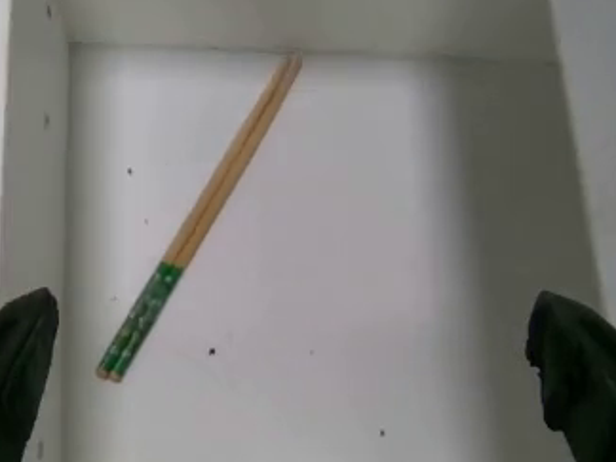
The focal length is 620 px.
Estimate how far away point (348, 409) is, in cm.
33.8
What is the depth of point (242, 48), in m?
0.379
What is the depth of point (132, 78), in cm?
37.6
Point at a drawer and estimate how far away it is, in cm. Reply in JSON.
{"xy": [318, 455], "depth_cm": 33.2}
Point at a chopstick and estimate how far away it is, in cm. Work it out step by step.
Location: (200, 221)
Edge pixels: (107, 377), (295, 56)
Span in the image = √((295 − 107)² + (377 − 56)²) = 372 px
True span ≈ 22.0 cm
Depth = focal length × true span ÷ span in the image = 620 × 22.0 ÷ 372 = 36.7 cm
